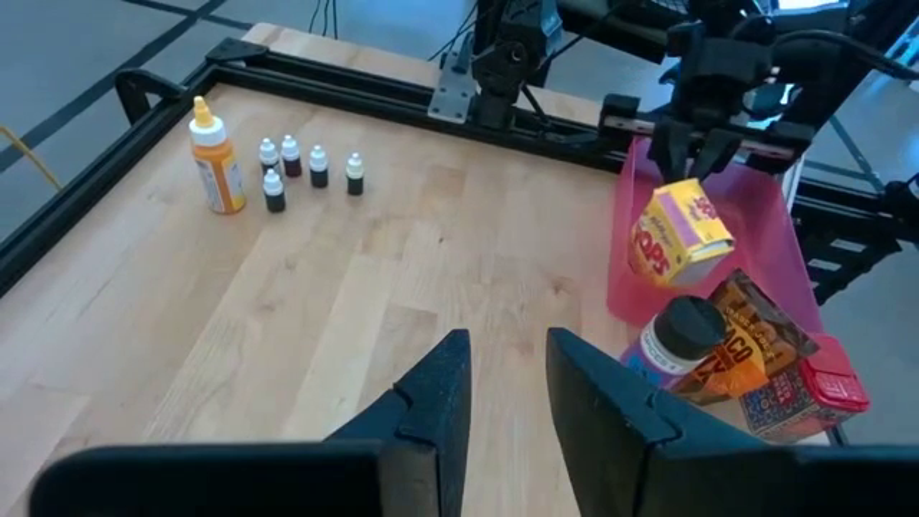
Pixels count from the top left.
Quick check: is the box at pixel (x=681, y=234) narrow enough for fingers that open to 0.1 m? Answer yes or no.
yes
camera frame: the location of the box at pixel (x=681, y=234) relative to the tray at pixel (x=622, y=290), as left/right, up/down, forward/back distances?
0.028 m to the right, 0.049 m up and 0.061 m back
